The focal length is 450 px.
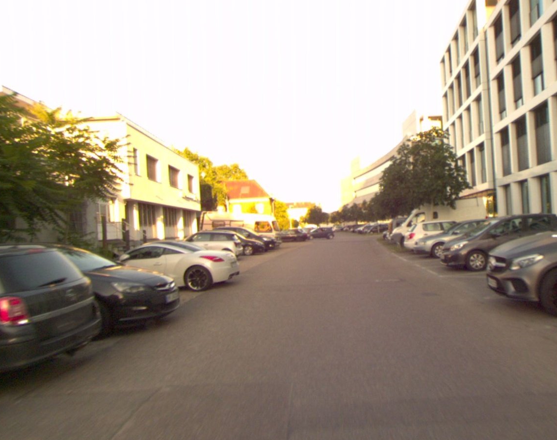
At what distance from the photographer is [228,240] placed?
2176cm

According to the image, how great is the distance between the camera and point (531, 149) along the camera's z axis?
21622 mm

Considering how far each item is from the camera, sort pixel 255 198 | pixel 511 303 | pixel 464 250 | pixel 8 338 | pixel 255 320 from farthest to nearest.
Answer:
1. pixel 255 198
2. pixel 464 250
3. pixel 255 320
4. pixel 511 303
5. pixel 8 338

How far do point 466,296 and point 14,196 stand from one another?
9481mm

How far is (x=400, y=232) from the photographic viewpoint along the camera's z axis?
24.3m

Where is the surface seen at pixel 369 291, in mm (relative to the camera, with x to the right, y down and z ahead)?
(2319, 1780, 10828)

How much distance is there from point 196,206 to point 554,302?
137ft

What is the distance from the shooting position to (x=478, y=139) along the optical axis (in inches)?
1232

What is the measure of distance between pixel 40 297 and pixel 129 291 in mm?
2044

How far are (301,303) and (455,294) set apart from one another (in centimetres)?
349

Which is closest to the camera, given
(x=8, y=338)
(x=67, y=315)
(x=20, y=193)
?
(x=8, y=338)

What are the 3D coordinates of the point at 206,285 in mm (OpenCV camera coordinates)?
(-1722, 1656, 11539)

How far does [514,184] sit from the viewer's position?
24430mm

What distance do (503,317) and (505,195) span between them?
2277 cm

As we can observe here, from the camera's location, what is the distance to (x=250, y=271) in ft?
55.8

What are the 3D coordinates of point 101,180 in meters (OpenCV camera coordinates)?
(-5.06, -1.14, 13.84)

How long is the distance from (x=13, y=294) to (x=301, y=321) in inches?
174

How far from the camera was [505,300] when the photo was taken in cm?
674

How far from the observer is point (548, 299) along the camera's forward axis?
6097mm

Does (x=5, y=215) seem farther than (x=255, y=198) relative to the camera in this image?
No

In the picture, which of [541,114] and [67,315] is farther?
[541,114]

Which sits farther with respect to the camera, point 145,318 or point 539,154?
point 539,154

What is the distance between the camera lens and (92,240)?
1660 cm
